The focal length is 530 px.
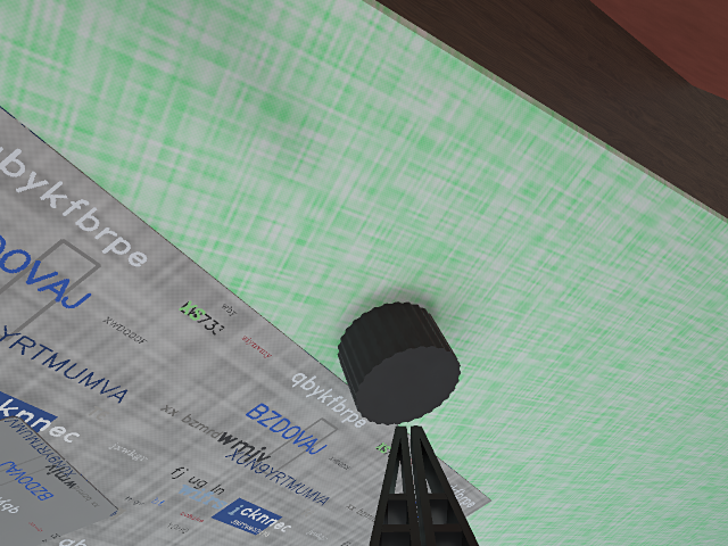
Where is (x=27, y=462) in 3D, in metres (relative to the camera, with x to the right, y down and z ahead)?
(-0.145, 0.081, 0.229)

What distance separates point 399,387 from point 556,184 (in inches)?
4.34

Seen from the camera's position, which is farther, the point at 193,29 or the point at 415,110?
the point at 415,110

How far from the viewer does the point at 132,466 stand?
9.92 inches

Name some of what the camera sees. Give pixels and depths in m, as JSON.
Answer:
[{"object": "cap", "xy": [397, 363], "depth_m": 0.221}, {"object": "card", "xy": [41, 489], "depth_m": 0.241}]

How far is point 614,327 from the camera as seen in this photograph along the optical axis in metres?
0.305

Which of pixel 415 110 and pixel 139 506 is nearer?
pixel 415 110

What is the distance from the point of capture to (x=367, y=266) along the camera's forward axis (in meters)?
0.224

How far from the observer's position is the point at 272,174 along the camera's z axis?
18.7 cm

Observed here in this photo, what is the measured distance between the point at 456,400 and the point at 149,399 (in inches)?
6.40

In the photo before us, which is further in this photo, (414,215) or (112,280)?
(414,215)

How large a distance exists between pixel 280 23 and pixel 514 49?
45.59 inches

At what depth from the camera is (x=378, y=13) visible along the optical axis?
16.5 centimetres

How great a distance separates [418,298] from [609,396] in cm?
18.6

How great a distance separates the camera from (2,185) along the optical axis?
161mm

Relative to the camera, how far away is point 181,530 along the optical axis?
0.294 meters

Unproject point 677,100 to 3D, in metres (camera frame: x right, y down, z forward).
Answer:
(0.823, -0.453, 1.400)

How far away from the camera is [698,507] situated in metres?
0.540
